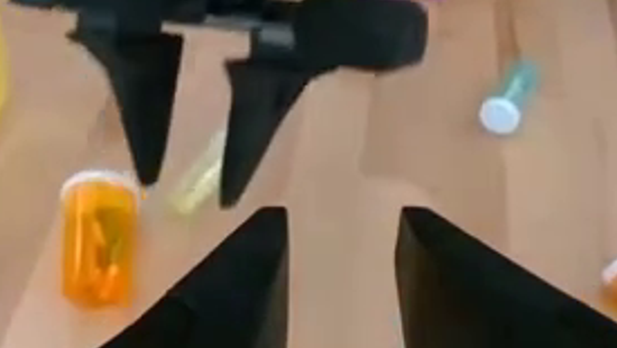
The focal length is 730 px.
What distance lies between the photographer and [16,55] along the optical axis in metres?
0.54

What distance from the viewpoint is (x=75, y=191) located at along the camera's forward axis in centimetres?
42.1

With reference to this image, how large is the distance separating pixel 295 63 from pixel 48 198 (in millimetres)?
244

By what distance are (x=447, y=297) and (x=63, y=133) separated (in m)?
0.45

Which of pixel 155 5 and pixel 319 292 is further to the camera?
pixel 319 292

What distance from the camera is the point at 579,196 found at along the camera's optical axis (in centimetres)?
48.8

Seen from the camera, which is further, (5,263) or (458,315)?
(5,263)

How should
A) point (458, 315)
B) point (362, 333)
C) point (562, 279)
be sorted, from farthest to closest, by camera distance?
point (562, 279)
point (362, 333)
point (458, 315)

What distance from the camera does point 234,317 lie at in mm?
73

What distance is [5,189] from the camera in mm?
461

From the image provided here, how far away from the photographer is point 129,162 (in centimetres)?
48.1

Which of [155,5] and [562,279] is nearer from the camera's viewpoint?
[155,5]

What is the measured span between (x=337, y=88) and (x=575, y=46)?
0.20m

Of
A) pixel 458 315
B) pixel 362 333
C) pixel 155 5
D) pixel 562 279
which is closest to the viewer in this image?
pixel 458 315

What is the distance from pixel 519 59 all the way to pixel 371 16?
335 millimetres

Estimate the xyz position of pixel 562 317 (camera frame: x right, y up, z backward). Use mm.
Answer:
(25, -14, -73)

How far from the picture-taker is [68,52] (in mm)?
540

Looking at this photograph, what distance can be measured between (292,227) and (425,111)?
0.461ft

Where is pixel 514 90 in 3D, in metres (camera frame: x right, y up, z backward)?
(0.147, 0.060, -0.526)

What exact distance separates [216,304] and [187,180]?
40.5 cm

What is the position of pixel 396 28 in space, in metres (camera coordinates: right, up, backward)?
(0.031, 0.053, -0.263)

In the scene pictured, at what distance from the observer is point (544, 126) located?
52.4 cm

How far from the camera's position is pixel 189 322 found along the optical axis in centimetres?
7.1
